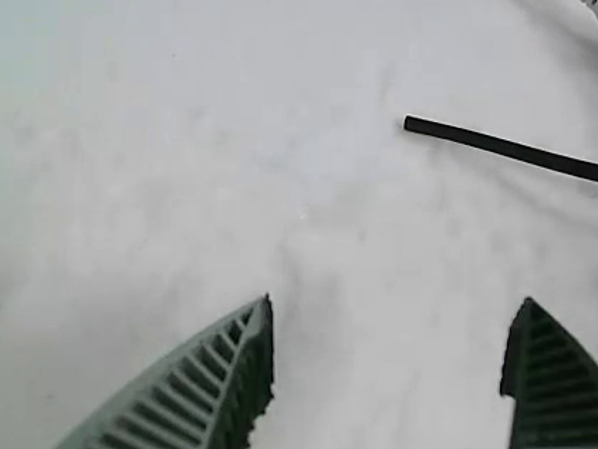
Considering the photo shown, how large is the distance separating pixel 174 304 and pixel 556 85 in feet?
0.486

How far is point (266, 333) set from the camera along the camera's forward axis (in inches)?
4.79

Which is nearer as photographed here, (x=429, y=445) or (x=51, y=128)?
(x=429, y=445)

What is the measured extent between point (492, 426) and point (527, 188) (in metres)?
0.075

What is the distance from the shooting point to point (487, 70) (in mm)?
225

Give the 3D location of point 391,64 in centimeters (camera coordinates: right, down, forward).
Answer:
(3.3, -5.7, 22.8)

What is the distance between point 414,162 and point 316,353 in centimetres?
7.1

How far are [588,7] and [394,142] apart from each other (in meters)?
0.098

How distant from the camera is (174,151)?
0.213 metres

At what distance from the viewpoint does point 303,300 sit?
0.187 m

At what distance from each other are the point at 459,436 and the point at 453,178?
0.259ft

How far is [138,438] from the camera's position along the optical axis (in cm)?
9.4

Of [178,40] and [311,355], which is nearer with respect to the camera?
[311,355]

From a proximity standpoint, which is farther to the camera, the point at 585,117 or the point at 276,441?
the point at 585,117

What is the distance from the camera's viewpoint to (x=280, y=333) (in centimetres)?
18.2

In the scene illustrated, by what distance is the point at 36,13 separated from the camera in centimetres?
24.5

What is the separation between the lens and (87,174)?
0.209m

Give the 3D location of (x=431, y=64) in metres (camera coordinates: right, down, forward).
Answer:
(0.047, -0.057, 0.227)

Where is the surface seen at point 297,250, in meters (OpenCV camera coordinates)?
(0.000, 0.008, 0.194)

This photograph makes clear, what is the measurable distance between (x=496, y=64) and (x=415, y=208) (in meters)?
0.067

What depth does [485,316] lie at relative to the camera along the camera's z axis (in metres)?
0.183
